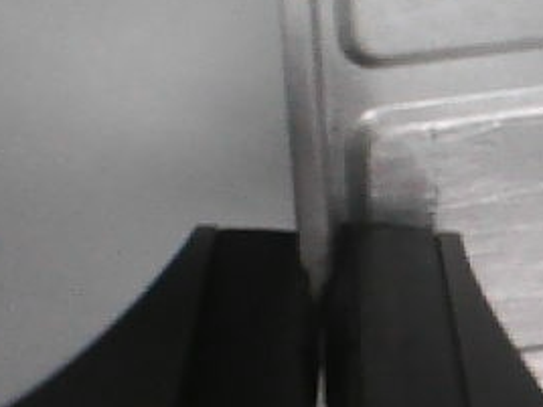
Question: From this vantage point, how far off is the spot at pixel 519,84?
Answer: ~12.7 centimeters

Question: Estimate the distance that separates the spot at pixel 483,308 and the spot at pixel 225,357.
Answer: ~2.7 centimeters

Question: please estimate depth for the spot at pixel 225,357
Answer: ~9.4 centimeters

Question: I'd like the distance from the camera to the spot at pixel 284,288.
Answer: ~10.4 centimeters

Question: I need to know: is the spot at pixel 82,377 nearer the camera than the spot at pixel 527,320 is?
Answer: yes

